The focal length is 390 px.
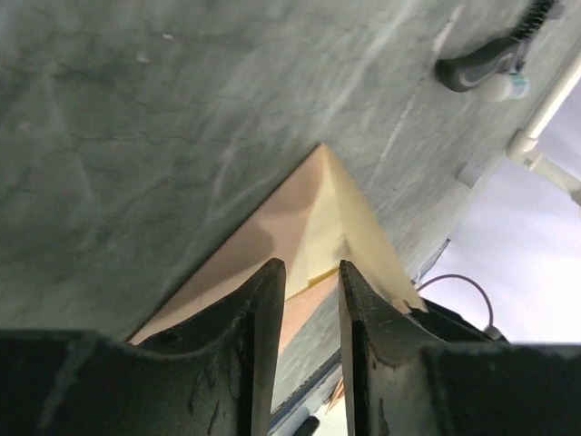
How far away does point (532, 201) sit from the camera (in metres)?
0.735

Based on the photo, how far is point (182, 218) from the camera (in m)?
0.109

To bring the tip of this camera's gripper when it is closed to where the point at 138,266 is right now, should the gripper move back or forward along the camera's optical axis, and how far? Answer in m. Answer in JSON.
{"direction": "back", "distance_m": 0.041}

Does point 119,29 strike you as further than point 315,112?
No

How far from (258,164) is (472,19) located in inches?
5.07

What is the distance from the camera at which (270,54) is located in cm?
9.4

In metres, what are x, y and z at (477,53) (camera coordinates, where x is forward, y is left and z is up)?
(0.195, -0.097, 0.086)

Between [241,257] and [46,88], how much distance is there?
8.8 centimetres

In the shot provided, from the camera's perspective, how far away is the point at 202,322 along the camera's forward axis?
0.088 metres

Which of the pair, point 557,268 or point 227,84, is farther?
point 557,268

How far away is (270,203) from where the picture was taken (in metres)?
0.138

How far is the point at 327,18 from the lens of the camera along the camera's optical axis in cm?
10.0

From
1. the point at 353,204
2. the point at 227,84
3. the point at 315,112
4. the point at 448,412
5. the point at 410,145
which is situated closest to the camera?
the point at 448,412

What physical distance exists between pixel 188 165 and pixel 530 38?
0.243m

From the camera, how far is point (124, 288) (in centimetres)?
11.0

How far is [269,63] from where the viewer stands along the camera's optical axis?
95 millimetres

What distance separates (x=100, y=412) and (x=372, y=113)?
14.2 cm

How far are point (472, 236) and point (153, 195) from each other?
0.865 meters

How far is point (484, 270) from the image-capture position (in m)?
0.840

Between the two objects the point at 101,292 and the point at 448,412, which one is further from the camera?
the point at 101,292

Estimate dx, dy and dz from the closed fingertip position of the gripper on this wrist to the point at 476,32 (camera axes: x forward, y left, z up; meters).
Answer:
(0.034, -0.083, 0.109)

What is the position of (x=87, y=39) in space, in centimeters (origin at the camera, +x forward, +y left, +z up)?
(6.4, 3.1, 2.8)

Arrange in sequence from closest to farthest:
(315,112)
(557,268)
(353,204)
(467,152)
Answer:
(315,112), (353,204), (467,152), (557,268)

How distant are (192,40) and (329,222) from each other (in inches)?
4.49

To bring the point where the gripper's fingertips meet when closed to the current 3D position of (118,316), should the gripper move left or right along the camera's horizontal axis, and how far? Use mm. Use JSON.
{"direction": "left", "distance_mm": 57}

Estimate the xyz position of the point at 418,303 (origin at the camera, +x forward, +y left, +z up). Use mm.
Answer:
(211, -71, -47)

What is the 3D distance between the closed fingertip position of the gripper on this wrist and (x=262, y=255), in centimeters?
1.9
